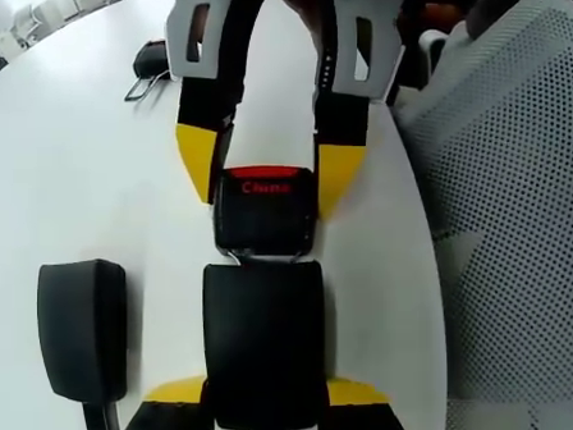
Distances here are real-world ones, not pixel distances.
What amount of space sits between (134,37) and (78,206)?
0.251 meters

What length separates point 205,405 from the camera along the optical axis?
7.4 cm

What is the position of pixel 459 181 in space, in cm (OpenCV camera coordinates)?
(11.8, -2.6, 15.7)

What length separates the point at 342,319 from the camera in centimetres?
12.8

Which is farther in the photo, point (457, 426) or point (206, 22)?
point (457, 426)

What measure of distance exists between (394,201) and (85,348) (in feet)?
0.617

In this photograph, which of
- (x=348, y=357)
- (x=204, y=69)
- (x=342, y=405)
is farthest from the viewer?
(x=348, y=357)

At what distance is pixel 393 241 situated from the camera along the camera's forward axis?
0.483 ft

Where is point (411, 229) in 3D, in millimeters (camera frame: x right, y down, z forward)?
(75, 7, 151)

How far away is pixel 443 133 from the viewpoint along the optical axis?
0.166m

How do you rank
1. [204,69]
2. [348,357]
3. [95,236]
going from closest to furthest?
1. [204,69]
2. [348,357]
3. [95,236]

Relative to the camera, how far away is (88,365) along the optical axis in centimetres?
8.7

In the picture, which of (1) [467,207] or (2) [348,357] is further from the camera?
(1) [467,207]

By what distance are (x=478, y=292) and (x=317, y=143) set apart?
13.5 centimetres

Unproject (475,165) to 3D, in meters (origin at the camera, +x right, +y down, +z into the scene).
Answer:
(0.125, -0.036, 0.147)

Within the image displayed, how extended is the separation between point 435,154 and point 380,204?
67 mm

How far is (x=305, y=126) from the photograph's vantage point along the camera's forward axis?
18.0 centimetres

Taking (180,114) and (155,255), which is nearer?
(180,114)

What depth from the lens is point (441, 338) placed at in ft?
0.408

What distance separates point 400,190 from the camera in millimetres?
162

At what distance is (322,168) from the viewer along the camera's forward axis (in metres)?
0.122

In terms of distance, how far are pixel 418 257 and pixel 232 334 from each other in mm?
112

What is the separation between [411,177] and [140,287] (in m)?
0.180
